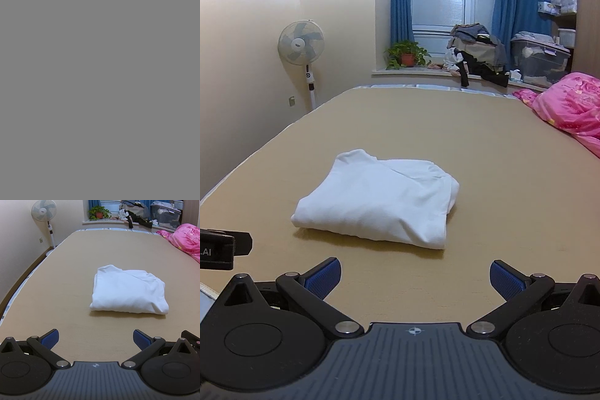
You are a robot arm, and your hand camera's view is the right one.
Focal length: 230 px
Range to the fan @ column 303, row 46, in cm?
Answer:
145.5
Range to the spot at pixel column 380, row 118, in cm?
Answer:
88.1
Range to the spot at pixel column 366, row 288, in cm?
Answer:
31.1
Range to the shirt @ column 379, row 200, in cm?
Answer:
38.0
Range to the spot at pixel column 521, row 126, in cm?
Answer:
86.0
